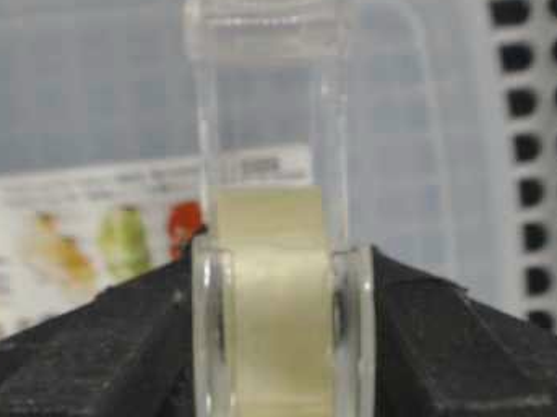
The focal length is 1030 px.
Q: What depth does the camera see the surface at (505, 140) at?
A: 9.8 in.
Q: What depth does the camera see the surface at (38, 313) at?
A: 9.8 in.
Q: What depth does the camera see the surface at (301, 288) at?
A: 5.6 in.
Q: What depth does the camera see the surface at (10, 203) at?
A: 9.8 in.
